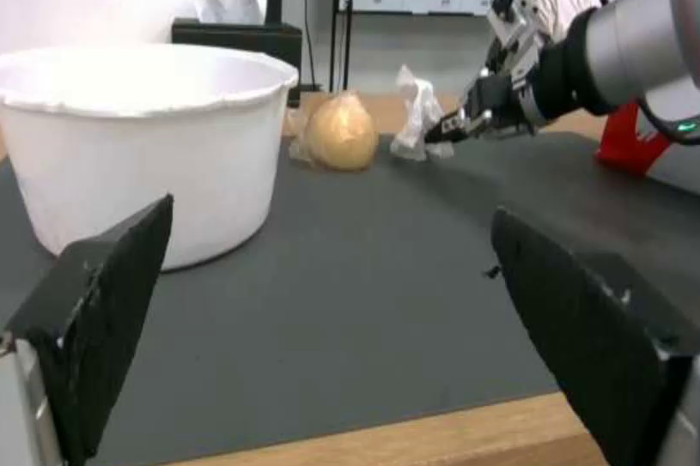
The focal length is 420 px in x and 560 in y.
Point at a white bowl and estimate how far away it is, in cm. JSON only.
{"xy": [111, 129], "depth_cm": 24.4}
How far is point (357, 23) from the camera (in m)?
2.932
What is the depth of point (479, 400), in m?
0.217
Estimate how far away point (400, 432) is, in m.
0.200
